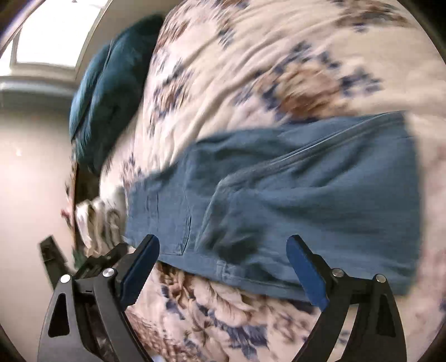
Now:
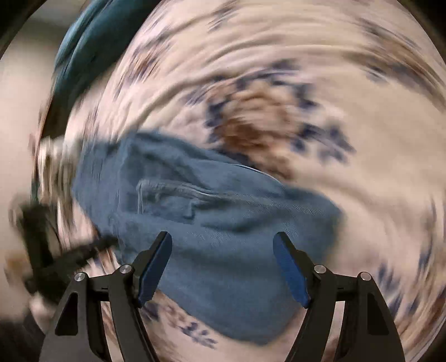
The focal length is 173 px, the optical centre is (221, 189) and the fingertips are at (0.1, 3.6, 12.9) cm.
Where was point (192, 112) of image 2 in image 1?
[247, 106]
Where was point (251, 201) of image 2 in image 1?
[351, 132]
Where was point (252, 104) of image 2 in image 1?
[297, 80]
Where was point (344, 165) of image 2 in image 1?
[383, 91]
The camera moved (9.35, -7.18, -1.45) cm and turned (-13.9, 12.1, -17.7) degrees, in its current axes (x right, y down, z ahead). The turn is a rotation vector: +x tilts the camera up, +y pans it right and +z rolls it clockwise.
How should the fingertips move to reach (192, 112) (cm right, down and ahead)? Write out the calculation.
In image 1: (247, 106)
Lens distortion: too large to triangulate
Estimated depth ≈ 26.0 cm
Right of the camera ≈ -4.8 cm
Down from the camera ≈ -12.6 cm
Offset = (right, down, depth) − fingertips = (-4.8, -12.6, 26.0) − (0.1, 3.6, 12.9) = (-4.9, -16.2, 13.1) cm
Would the fingertips close on that exact spot? no
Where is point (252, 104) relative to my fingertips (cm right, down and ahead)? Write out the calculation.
In image 1: (297, 80)
Lens distortion: too large to triangulate
Estimated depth ≈ 21.7 cm
Right of the camera ≈ 4.4 cm
Down from the camera ≈ -11.9 cm
Offset = (right, down, depth) − fingertips = (4.4, -11.9, 21.7) − (0.1, 3.6, 12.9) = (4.3, -15.5, 8.8) cm
Would the fingertips close on that exact spot? no
